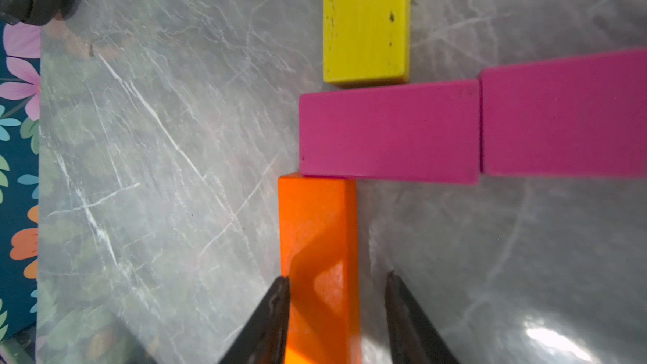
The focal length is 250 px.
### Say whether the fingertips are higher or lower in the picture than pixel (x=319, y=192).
Lower

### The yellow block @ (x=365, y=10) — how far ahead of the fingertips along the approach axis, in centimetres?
2.1 cm

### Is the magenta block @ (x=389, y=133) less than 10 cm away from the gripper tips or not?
Yep

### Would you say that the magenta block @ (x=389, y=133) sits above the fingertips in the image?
Yep

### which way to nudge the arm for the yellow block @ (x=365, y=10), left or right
Right

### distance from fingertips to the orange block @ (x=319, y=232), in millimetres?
29 mm

